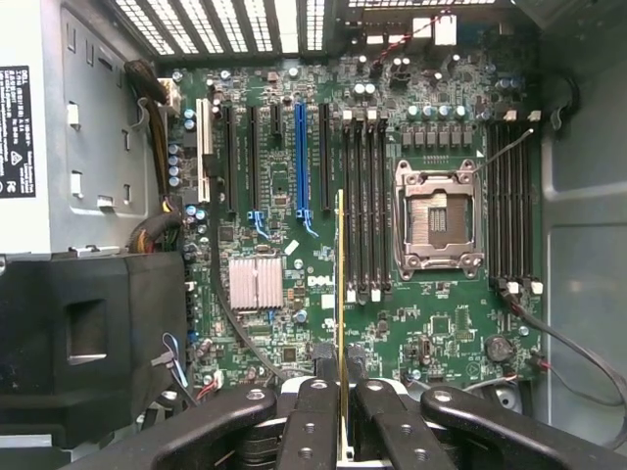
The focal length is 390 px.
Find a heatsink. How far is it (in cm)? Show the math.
Pixel: (257, 284)
Edge pixels: (254, 256), (258, 308)
Size in the image = √((258 - 254)² + (308 - 256)²) = 52 px
Actual size ≈ 4.6 cm
Distance = focal length · actual size / size in the image = 390 · 4.6 / 52 = 34.5 cm
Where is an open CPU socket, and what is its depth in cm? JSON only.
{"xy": [437, 214], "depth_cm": 33.5}
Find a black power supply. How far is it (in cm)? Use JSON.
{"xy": [88, 334], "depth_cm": 20.7}
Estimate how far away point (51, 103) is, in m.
0.197
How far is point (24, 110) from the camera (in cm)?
19.0
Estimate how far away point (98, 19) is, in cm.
24.3
